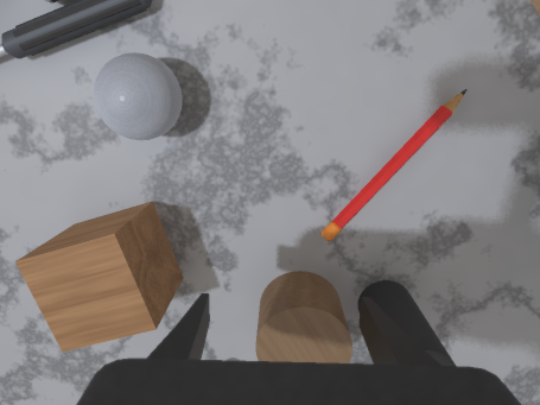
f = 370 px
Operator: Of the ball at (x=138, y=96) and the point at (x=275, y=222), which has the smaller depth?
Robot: ball at (x=138, y=96)
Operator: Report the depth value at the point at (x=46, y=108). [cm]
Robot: 19.5
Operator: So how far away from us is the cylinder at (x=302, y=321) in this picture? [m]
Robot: 0.184
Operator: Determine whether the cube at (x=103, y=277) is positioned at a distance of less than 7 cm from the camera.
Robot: No
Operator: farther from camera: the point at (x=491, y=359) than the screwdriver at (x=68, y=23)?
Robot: Yes
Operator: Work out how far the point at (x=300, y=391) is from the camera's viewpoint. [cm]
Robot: 8.3
